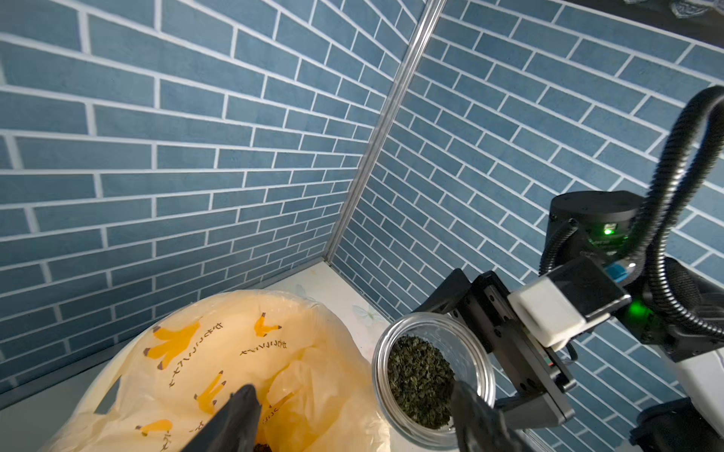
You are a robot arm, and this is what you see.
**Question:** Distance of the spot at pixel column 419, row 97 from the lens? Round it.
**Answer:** Approx. 72 cm.

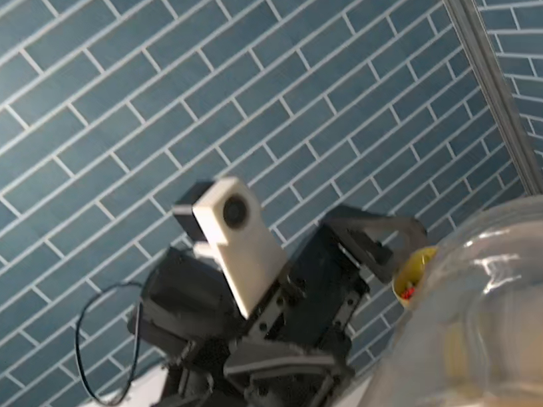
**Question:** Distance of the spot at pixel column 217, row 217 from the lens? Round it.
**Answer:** Approx. 28 cm.

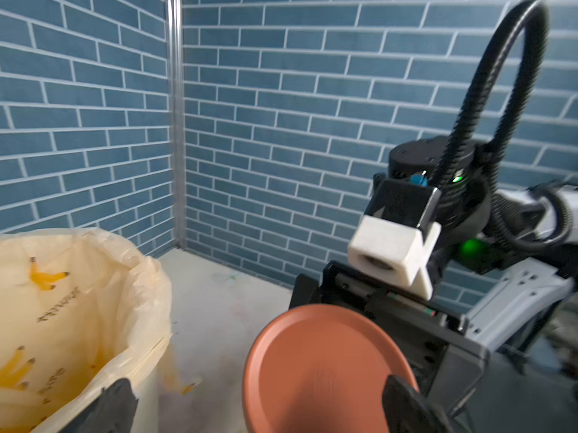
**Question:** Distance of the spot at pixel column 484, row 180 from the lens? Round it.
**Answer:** Approx. 21 cm.

